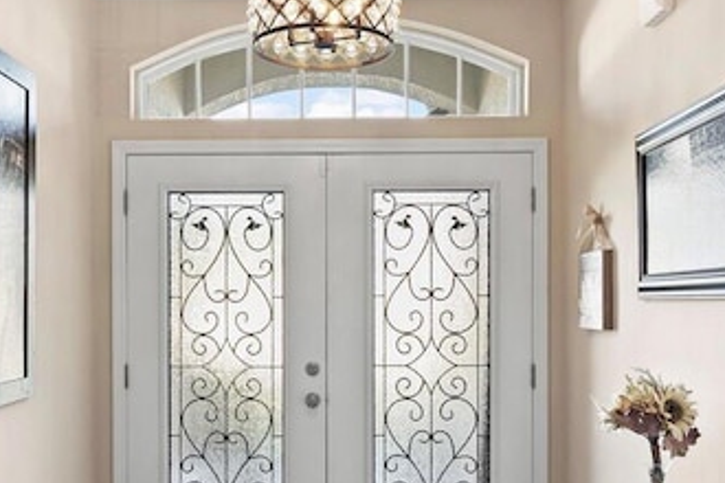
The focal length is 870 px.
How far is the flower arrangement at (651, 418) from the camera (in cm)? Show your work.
Edge pixels: (615, 396), (701, 435)
Real span ≈ 24.1 cm
Apparent span = sqrt((701 - 615)^2 + (435 - 396)^2) = 94 px
Distance from the camera = focal length * real span / apparent span = 870 * 24.1 / 94 = 223.1 cm
